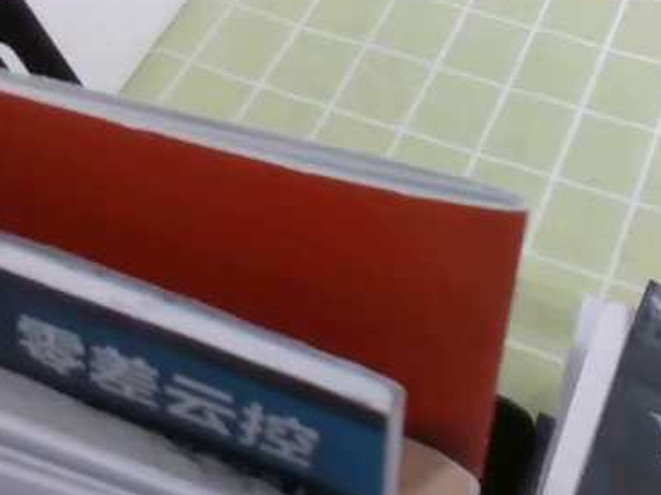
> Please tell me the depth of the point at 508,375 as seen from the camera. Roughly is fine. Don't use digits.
fifty-one centimetres
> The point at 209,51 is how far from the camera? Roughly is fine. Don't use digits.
sixty-six centimetres
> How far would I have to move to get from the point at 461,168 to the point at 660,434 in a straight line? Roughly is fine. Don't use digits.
twenty-two centimetres
